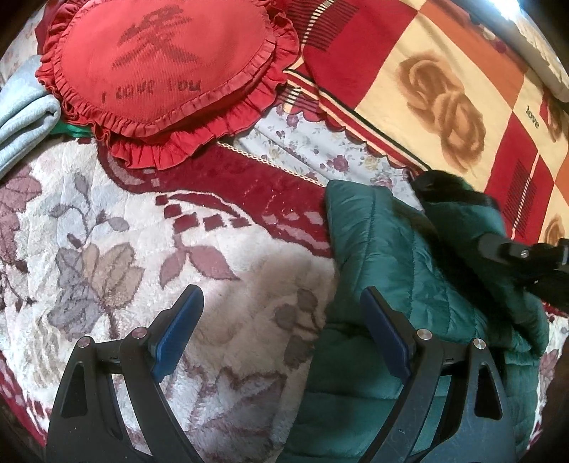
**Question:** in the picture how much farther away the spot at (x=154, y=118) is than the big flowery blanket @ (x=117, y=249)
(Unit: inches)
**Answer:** 1.2

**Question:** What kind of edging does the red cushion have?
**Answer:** A ruffled frill

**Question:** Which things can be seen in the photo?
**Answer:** A dark green garment, a red frilled cushion, a checked pillow, a patterned bedspread, some folded light blue fabric and black gripper parts.

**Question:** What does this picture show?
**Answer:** A black gripper reaches over a patterned bedspread where a dark green garment lies near some cushions.

